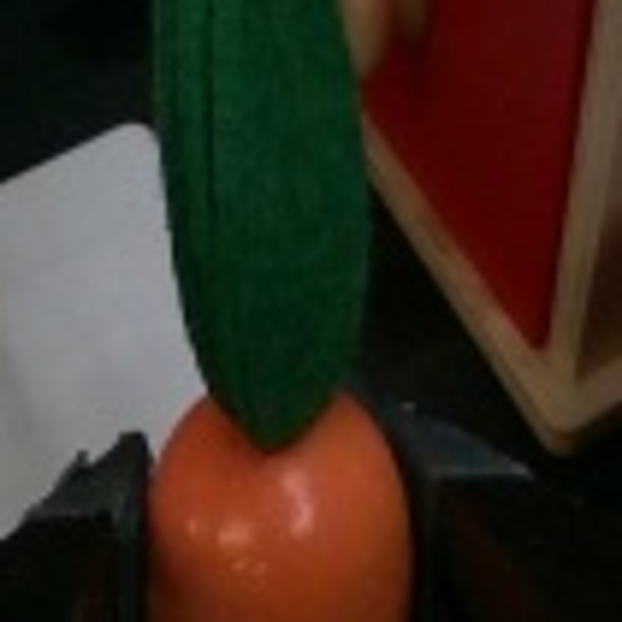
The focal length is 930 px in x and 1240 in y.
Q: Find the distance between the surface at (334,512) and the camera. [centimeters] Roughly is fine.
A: 11 cm or so.
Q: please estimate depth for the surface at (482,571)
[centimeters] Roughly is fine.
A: Roughly 10 cm.
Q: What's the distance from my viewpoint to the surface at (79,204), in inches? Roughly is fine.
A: Roughly 11 in from the viewpoint.
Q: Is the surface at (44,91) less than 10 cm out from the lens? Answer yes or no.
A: No.
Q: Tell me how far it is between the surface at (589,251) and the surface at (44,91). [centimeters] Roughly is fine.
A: Around 19 cm, point to point.
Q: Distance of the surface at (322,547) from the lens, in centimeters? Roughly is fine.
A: Approximately 11 cm.
